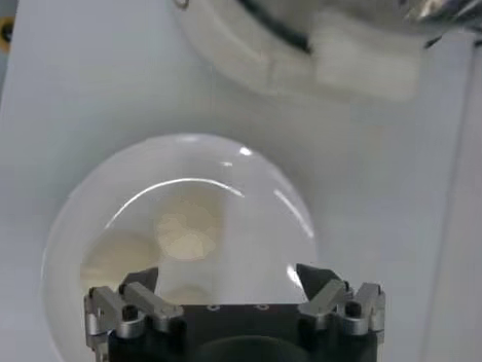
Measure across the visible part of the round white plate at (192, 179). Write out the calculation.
Real size ≈ 29.6 cm
Opposite edges: (42, 288), (297, 193)
Size in pixels = √((297 - 42)² + (288 - 193)²) = 272 px
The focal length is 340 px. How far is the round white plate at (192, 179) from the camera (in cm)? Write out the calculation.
Depth = focal length · real size / size in pixels = 340 · 29.6 / 272 = 37.0 cm
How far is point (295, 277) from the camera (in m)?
0.419
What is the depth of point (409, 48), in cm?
23.0
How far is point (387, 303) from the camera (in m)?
0.476
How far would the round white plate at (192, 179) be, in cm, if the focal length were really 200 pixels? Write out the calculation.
Depth = focal length · real size / size in pixels = 200 · 29.6 / 272 = 21.8 cm
